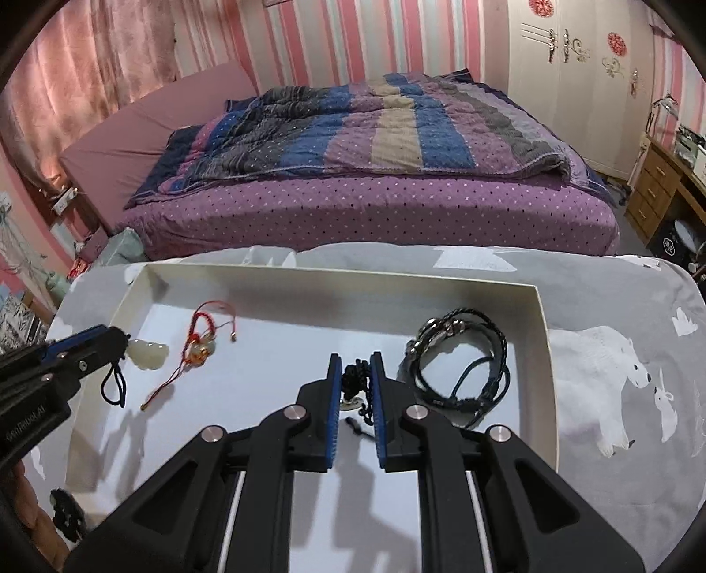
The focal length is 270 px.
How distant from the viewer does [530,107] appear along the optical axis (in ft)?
4.570

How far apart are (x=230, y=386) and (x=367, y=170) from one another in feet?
2.568

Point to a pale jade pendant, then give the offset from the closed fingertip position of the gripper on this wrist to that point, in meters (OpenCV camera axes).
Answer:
(148, 353), offset (-0.133, 0.004, 0.005)

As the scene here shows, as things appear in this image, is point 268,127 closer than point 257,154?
No

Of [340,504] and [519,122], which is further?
[519,122]

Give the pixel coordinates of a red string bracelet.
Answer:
[203, 335]

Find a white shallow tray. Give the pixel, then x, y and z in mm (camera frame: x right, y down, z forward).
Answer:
[541,318], at (114, 17, 136)

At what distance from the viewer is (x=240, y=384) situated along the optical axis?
6.58 inches

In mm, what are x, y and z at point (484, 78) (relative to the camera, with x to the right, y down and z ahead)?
(1185, -1926, 1696)

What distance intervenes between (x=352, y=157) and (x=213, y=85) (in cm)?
183.5

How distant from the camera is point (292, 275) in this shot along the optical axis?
0.180 meters

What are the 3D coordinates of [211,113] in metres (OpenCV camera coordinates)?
(-1.096, -1.352, 1.555)

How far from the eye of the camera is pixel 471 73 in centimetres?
171.1

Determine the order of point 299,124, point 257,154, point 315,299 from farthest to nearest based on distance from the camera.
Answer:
1. point 299,124
2. point 257,154
3. point 315,299

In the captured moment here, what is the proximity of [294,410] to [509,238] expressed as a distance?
883 millimetres

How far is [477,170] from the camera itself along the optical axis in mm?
721

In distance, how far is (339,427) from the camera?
0.145 metres

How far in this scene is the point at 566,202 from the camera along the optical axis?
0.654 m

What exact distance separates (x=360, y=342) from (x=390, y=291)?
40mm

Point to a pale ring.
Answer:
(351,403)

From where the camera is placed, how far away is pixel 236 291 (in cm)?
19.8
